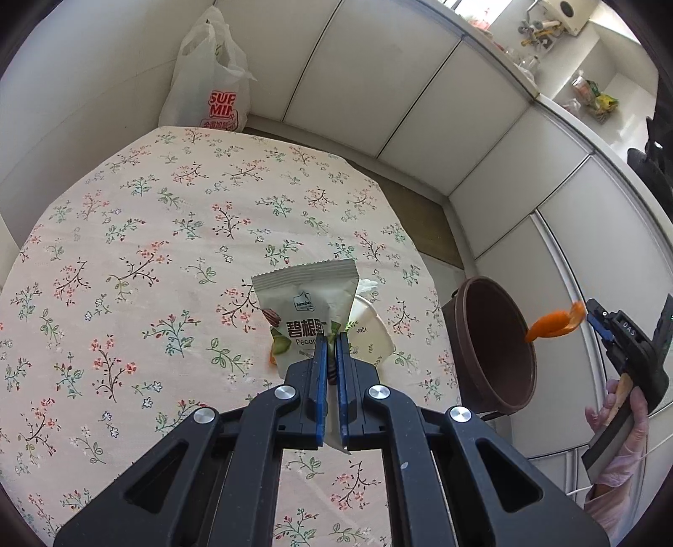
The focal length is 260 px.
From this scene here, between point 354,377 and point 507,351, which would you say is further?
point 507,351

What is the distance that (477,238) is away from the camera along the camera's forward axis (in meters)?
0.890

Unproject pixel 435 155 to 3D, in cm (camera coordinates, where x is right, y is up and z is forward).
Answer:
(42.8, 51.2, 92.5)

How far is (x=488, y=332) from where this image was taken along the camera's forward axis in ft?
1.643

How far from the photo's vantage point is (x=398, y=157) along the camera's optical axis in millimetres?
960

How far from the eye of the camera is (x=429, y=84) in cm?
67.6

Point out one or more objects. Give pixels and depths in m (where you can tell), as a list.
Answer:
- pale green snack packet (307, 295): 0.119 m
- white plastic bag (210, 84): 0.517 m
- white tissue (368, 286)
- paper cup (370, 333): 0.238 m
- flowered table (147, 253): 0.228 m
- bin (492, 337): 0.495 m

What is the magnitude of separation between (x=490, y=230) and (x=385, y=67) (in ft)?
2.289

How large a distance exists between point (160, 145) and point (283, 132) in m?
0.667

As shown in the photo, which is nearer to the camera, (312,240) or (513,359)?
(312,240)

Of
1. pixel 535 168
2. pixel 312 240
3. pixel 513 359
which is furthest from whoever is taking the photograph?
pixel 535 168

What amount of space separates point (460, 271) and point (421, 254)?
0.221 metres

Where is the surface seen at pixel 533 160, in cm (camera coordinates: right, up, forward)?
(72.7, 42.5, 64.6)

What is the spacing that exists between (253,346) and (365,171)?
95.8cm

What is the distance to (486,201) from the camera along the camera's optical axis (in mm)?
868

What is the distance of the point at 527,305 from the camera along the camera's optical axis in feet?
2.045

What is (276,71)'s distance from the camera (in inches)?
25.76

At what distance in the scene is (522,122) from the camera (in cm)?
68.7
